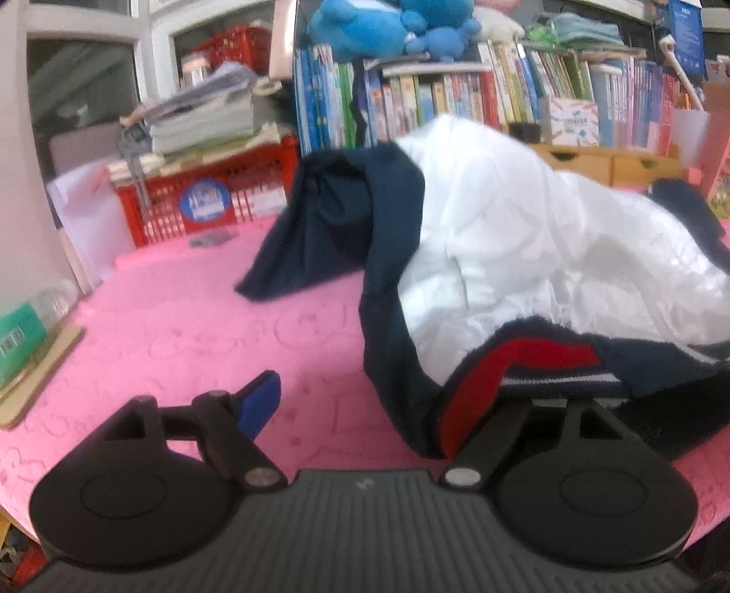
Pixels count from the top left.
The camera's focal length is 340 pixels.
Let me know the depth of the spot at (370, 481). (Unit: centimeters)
6.0 centimetres
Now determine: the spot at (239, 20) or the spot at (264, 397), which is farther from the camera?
The spot at (239, 20)
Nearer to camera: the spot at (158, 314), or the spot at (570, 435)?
The spot at (570, 435)
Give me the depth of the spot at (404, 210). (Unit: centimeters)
24.4 centimetres
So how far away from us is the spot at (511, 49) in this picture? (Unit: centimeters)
48.9 centimetres
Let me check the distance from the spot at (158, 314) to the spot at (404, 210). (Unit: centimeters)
27.9 centimetres
